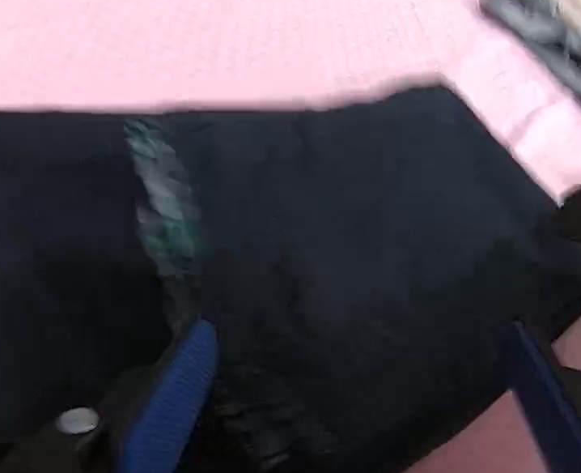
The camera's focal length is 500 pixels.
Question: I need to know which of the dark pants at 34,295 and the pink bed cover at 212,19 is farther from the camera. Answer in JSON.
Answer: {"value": "pink bed cover"}

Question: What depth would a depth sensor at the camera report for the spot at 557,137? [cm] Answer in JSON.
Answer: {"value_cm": 32.7}

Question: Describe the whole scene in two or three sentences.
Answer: A dark fabric item with a shiny, greenish-grey strip lies across a pink textured cover. Two blue-padded gripper fingers reach in from the bottom of the view. Part of a grey item is visible in the top right corner, and the image is somewhat blurry.

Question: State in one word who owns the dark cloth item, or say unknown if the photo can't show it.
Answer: Unknown

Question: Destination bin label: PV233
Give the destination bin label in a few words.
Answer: PV233

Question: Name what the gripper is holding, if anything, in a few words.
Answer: Nothing visibly held; fingers are apart

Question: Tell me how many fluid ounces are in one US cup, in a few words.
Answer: 8 fluid ounces

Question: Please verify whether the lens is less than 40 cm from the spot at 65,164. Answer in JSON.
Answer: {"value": true}

